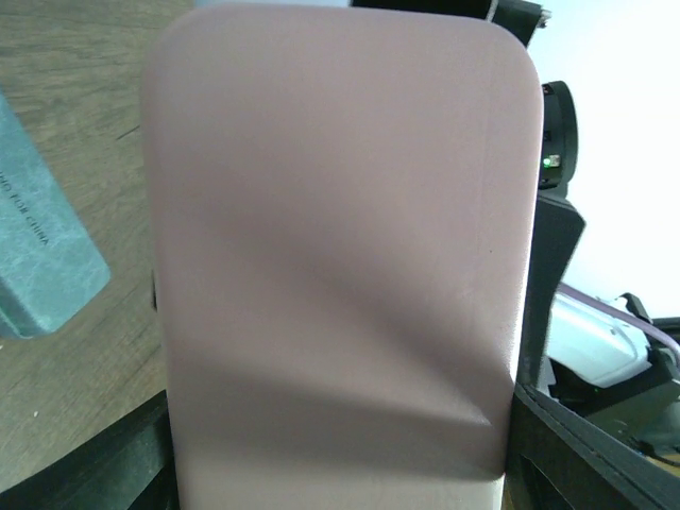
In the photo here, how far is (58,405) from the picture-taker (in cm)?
28.0

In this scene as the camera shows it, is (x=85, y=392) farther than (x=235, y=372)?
Yes

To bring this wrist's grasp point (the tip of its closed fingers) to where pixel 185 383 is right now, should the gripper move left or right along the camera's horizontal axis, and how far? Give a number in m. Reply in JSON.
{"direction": "left", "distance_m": 0.031}

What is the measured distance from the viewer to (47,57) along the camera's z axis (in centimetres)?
30.7

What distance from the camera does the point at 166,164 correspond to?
0.235ft

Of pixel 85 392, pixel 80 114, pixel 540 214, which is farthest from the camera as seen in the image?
pixel 80 114

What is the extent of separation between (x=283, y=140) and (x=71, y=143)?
0.324m

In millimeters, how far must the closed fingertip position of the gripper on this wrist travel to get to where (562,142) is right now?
188

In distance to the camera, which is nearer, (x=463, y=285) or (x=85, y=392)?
(x=463, y=285)

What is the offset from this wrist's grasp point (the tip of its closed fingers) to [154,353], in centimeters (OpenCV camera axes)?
(-17.2, 5.1, 27.8)

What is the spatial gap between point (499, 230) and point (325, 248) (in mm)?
33

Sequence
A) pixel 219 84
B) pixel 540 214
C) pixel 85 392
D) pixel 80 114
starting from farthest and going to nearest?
pixel 80 114
pixel 85 392
pixel 540 214
pixel 219 84

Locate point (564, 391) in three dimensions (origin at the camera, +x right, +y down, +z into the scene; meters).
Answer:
(0.200, 0.121, 0.374)

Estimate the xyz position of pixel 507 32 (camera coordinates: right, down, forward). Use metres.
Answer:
(0.029, -0.040, 0.072)

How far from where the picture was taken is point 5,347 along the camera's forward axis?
0.829 ft

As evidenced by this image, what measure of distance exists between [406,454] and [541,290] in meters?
0.073

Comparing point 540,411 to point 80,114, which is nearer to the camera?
point 540,411

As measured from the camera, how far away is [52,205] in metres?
0.258

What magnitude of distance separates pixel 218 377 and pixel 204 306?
1.4cm

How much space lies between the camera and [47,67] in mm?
306

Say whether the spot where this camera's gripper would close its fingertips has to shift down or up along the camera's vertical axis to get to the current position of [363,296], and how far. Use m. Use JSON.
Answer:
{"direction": "up", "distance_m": 0.027}

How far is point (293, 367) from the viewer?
80 mm

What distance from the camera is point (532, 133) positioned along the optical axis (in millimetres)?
75

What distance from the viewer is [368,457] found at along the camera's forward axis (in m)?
0.085

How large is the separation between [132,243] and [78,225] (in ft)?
0.304

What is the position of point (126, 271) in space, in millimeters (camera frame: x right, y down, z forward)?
(-186, 11, 354)

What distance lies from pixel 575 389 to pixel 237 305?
0.384 meters
